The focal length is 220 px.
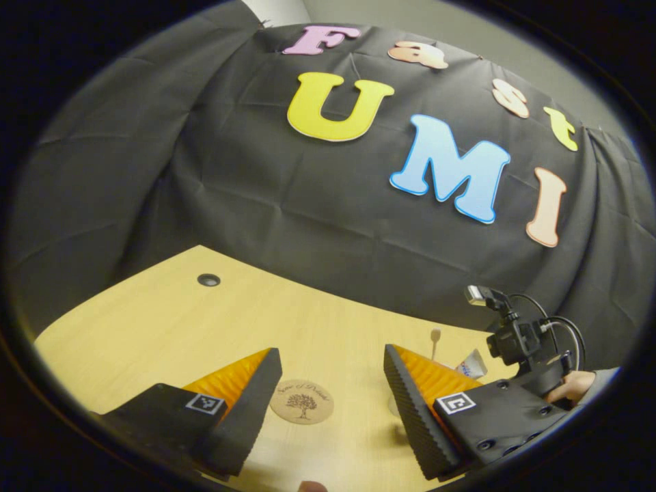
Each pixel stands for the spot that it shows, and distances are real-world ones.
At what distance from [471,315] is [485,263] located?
25.8 cm

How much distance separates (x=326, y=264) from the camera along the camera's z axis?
2.552 feet

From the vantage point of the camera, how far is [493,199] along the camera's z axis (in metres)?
0.617

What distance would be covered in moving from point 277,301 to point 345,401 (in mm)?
332

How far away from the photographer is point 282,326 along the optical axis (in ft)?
1.442

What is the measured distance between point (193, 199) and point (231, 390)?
95.7cm

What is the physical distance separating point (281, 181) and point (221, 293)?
1.590 feet

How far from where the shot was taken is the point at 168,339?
0.887 feet

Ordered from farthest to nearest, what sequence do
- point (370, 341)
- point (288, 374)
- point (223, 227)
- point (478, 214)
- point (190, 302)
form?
point (223, 227) → point (478, 214) → point (370, 341) → point (190, 302) → point (288, 374)

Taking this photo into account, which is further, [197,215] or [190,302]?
[197,215]

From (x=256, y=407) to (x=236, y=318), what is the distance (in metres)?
0.372

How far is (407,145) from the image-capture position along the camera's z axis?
654 mm

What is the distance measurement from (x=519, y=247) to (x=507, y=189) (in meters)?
0.269

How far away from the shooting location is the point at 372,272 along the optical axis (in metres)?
0.759

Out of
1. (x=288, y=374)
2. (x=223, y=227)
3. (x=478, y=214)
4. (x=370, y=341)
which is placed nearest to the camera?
(x=288, y=374)

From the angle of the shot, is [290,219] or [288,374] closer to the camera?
[288,374]

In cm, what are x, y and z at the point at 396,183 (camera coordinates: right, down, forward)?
(23.3, -24.4, 69.3)

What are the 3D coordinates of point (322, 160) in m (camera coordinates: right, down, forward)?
(-0.022, -0.340, 0.711)

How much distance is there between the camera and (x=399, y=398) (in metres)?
0.088

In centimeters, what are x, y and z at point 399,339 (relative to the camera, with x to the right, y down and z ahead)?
(18.9, 28.1, 51.1)

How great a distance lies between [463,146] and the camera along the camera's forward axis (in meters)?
0.608

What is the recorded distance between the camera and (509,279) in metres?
0.660

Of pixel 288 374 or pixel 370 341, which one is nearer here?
pixel 288 374
